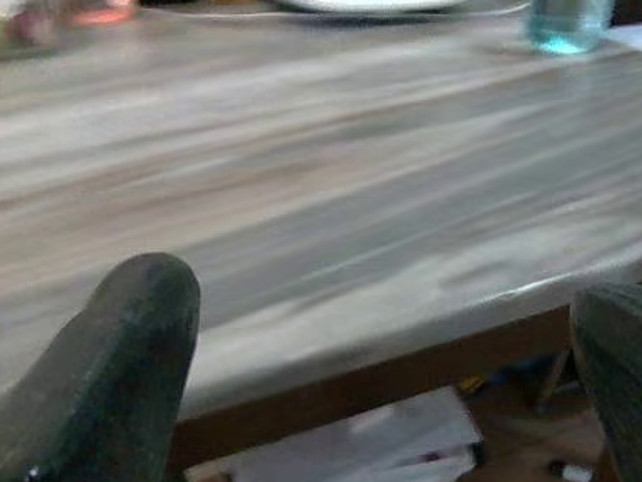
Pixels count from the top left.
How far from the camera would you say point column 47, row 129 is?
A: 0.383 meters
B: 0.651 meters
A
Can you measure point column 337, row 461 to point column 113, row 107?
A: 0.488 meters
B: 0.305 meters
A
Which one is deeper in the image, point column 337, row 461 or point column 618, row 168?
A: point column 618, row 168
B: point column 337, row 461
B
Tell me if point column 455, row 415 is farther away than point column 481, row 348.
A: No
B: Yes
B
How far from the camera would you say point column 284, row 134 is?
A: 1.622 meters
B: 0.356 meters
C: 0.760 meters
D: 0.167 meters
B
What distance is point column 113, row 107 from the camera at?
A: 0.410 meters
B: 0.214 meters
A
